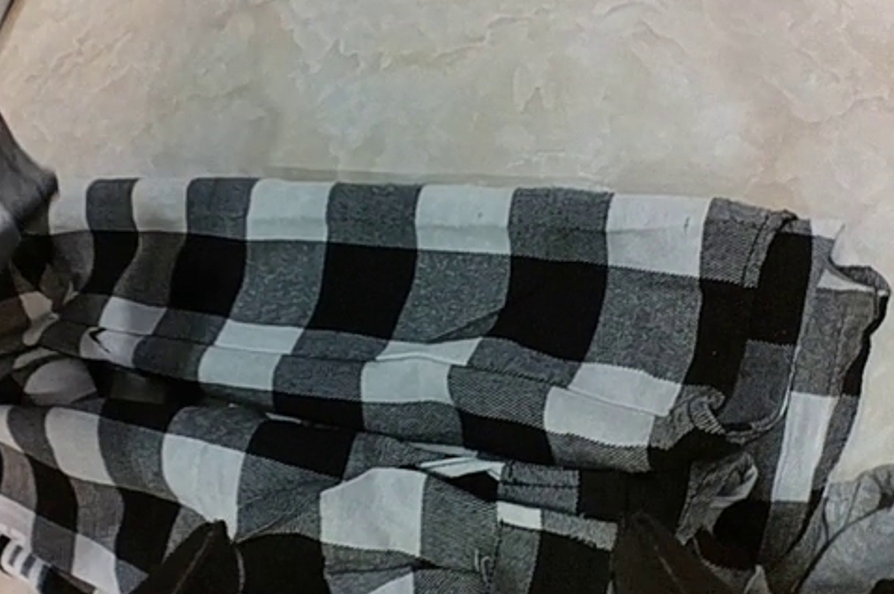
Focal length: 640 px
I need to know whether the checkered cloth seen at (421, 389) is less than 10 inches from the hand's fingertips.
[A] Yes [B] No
[A]

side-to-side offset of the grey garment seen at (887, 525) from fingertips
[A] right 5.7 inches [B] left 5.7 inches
[A]

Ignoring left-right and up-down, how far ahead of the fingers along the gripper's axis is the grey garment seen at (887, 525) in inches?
1.2 inches

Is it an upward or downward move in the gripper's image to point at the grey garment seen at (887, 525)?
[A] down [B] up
[A]

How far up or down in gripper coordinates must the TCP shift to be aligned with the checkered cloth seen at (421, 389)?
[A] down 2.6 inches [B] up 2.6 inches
[A]

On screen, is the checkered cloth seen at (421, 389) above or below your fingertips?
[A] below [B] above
[B]

